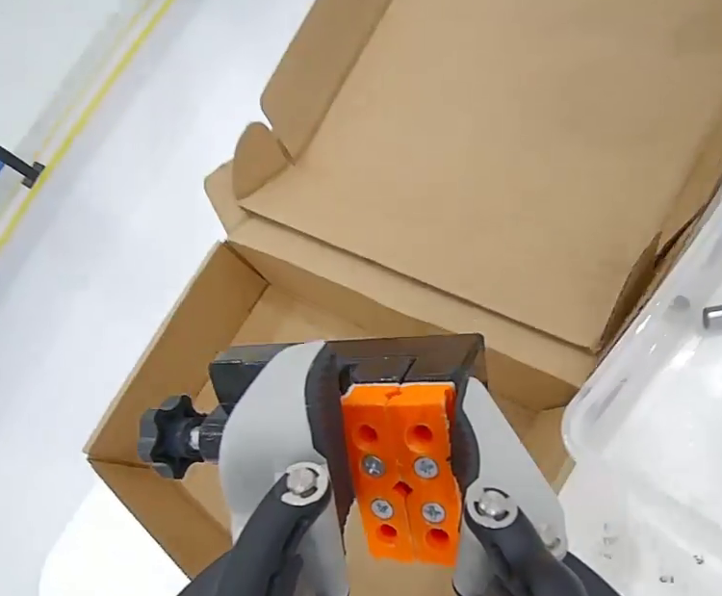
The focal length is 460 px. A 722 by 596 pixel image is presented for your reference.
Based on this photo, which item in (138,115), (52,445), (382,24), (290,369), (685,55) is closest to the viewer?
(290,369)

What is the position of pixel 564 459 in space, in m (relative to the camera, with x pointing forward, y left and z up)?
(0.224, -0.106, -0.082)

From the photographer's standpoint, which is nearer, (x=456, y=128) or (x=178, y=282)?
(x=456, y=128)

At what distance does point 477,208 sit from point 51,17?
281.7cm

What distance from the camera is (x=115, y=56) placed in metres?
2.559

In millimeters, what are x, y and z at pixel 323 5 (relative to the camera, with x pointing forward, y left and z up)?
(435, 30, 243)

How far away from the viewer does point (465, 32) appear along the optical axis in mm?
401

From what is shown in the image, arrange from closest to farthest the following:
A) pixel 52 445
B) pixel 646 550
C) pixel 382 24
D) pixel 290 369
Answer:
pixel 290 369 → pixel 646 550 → pixel 382 24 → pixel 52 445

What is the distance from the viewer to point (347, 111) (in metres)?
0.434

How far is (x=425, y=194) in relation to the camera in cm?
36.1

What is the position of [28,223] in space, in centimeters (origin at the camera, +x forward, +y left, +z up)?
(225.7, 152.6, 33.8)

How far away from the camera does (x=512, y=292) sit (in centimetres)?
27.6

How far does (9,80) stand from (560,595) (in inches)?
116.55

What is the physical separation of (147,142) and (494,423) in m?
2.287

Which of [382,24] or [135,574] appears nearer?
[135,574]

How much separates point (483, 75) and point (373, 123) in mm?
93

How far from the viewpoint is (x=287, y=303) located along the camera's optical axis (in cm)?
42.8

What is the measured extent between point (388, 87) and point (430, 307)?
222mm

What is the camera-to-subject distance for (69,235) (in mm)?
2059

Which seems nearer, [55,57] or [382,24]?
[382,24]

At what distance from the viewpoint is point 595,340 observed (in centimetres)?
23.6

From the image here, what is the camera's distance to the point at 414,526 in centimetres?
12.4

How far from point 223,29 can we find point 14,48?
0.971 metres
